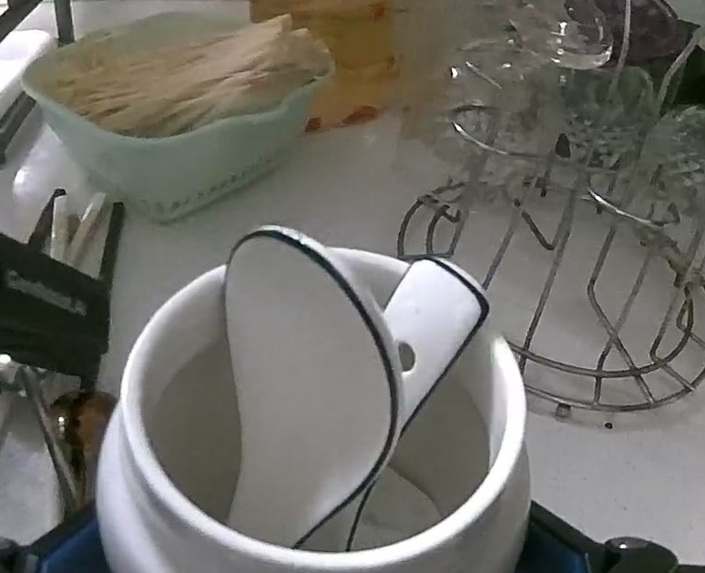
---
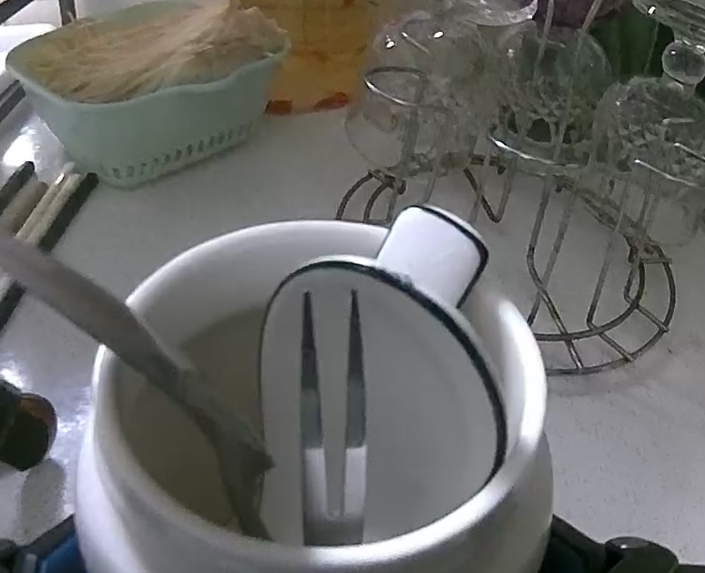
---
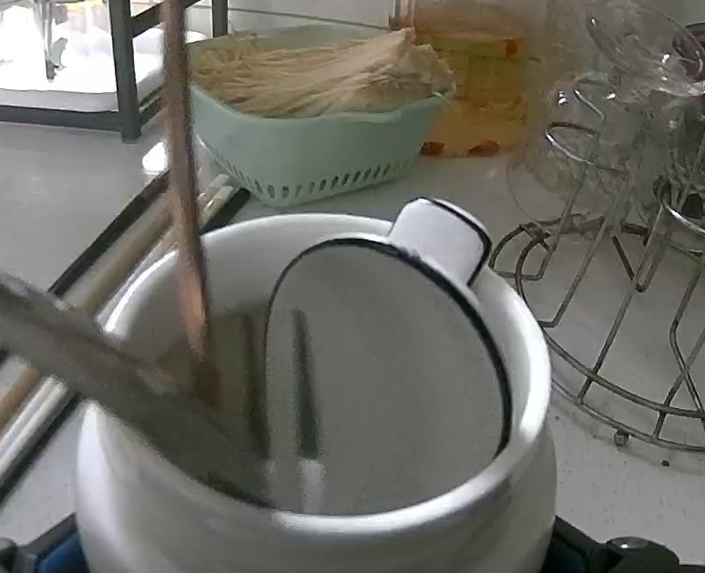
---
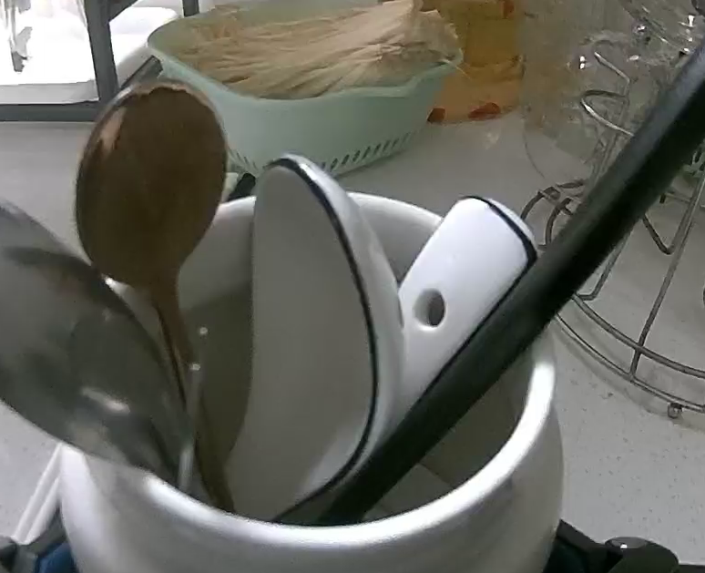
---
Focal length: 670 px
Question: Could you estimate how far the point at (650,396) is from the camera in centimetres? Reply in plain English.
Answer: The depth of the point at (650,396) is 25.0 cm.

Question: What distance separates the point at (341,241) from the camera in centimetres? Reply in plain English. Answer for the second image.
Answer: Measured from the camera, the point at (341,241) is 11.3 cm away.

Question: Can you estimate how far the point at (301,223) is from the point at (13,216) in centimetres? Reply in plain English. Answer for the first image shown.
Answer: The segment joining the point at (13,216) and the point at (301,223) has a length of 15.4 cm.

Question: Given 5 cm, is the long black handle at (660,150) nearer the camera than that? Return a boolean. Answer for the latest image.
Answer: false

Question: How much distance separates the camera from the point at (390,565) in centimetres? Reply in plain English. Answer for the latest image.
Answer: The point at (390,565) appears at a camera distance of 7.1 cm.

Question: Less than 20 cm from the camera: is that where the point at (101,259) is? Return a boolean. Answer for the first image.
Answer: false

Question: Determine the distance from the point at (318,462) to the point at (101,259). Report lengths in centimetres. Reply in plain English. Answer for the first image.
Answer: The distance of the point at (318,462) from the point at (101,259) is about 23.3 cm.

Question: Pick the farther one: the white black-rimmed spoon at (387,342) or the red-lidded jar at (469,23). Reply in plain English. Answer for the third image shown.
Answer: Between the white black-rimmed spoon at (387,342) and the red-lidded jar at (469,23), the more distant from the lens is the red-lidded jar.

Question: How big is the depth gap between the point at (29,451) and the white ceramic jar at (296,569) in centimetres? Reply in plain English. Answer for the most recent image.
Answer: Subtracting the depth of the white ceramic jar at (296,569) from that of the point at (29,451) gives 14.3 cm.

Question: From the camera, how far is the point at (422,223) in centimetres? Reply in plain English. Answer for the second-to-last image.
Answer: The picture puts the point at (422,223) at a depth of 10.7 cm.

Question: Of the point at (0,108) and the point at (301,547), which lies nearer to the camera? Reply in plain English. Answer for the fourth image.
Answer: Between the point at (0,108) and the point at (301,547), the one closer to the camera is the point at (301,547).

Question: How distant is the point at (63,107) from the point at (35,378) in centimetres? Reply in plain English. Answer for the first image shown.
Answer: The distance from the point at (35,378) to the point at (63,107) is 13.0 cm.

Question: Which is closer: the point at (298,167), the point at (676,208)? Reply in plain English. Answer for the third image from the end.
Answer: Of the point at (298,167) and the point at (676,208), the lower depth value goes to the point at (676,208).

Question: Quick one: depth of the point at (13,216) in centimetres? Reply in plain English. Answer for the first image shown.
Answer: In camera coordinates, the point at (13,216) has a depth of 32.4 cm.

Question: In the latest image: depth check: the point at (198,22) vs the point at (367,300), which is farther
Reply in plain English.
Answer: Depth comparison of the point at (198,22) and the point at (367,300): the farther is the point at (198,22).

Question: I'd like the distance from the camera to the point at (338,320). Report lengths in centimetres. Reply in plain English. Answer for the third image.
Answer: The point at (338,320) sits 9.9 cm from the camera.

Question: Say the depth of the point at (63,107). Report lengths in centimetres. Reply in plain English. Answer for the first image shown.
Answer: The camera's distance to the point at (63,107) comes out to 28.6 cm.

